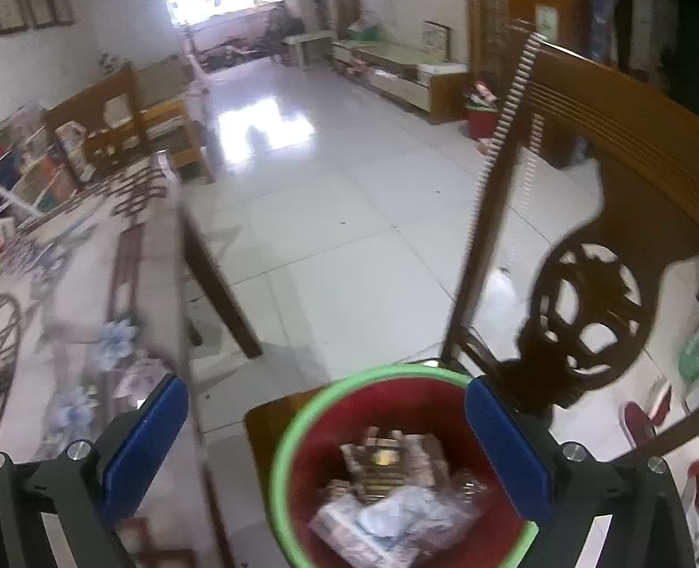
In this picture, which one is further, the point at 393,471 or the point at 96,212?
the point at 96,212

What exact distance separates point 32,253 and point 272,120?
96.52 inches

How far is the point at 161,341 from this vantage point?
0.30m

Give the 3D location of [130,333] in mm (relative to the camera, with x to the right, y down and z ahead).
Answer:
(-221, 51, 298)

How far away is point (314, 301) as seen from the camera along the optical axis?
126.5 centimetres

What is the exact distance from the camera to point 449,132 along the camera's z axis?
6.844 feet

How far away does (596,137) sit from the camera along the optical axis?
240 mm

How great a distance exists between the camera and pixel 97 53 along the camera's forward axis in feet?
6.91

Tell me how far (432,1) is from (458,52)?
0.49 m

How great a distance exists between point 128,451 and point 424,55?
2988 millimetres

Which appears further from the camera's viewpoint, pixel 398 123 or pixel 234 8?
pixel 234 8

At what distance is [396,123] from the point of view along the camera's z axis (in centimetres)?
224.8

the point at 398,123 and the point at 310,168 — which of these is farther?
the point at 398,123

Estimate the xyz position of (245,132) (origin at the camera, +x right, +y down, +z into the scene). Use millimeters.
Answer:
(-813, -1206, 2466)

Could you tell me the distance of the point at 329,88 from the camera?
298.4 centimetres

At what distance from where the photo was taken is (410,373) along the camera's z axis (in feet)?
1.08

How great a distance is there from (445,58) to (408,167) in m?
1.18

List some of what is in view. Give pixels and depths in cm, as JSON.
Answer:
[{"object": "chair seat", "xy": [265, 422], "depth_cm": 54.4}, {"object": "red bin", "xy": [439, 400], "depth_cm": 35.0}, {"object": "patterned table", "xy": [63, 265], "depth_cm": 40.1}]
